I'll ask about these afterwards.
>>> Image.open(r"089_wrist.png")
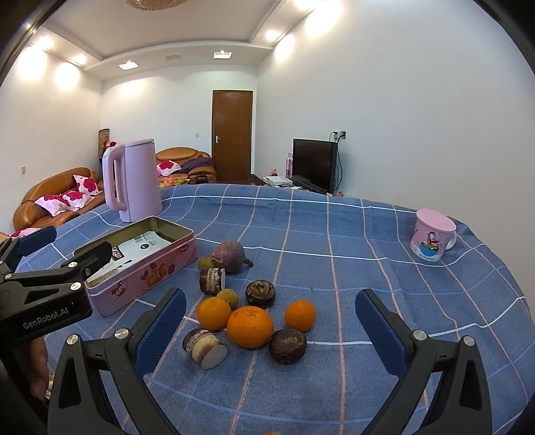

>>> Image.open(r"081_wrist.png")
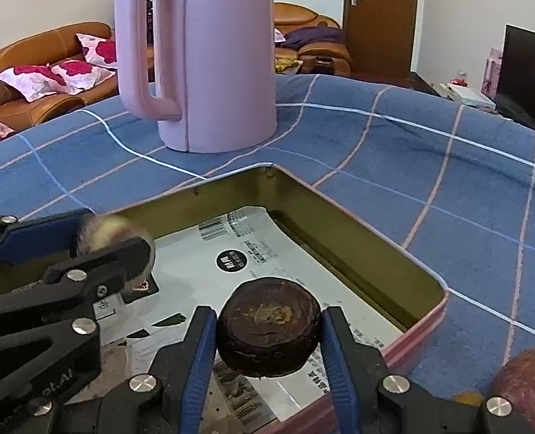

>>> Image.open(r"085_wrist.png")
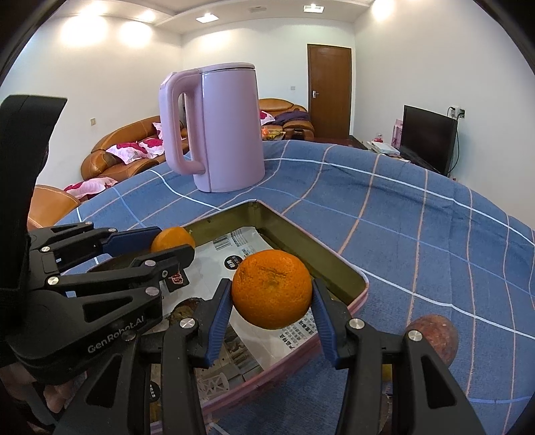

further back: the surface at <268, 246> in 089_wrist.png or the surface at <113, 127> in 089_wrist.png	the surface at <113, 127> in 089_wrist.png
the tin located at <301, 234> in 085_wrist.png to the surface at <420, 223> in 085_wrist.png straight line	0.19m
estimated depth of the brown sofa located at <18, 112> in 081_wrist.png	1.52m
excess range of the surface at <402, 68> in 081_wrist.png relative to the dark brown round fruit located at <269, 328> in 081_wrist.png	3.67m
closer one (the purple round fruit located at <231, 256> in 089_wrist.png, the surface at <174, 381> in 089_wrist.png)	the surface at <174, 381> in 089_wrist.png
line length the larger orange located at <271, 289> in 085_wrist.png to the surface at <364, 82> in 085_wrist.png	3.95m
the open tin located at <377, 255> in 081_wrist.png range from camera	0.17m
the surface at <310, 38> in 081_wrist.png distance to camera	3.08m
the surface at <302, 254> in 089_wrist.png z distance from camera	0.36m
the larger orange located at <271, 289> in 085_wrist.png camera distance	0.10m
